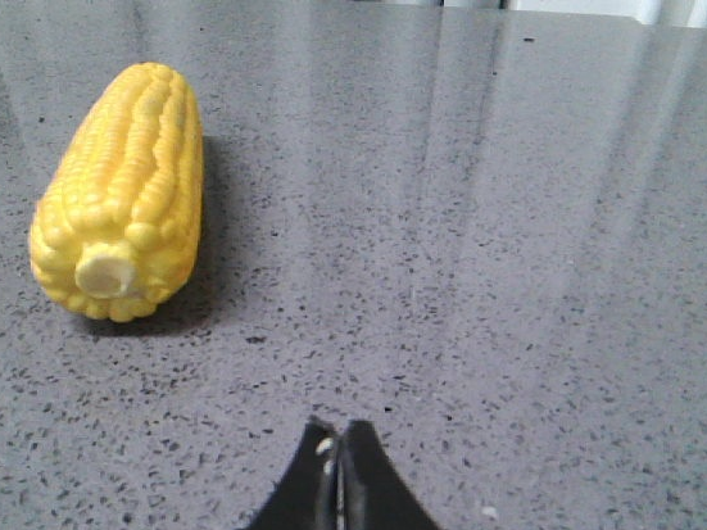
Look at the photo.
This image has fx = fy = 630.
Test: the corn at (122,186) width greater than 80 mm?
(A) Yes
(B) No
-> B
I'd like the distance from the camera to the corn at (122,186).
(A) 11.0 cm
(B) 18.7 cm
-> B
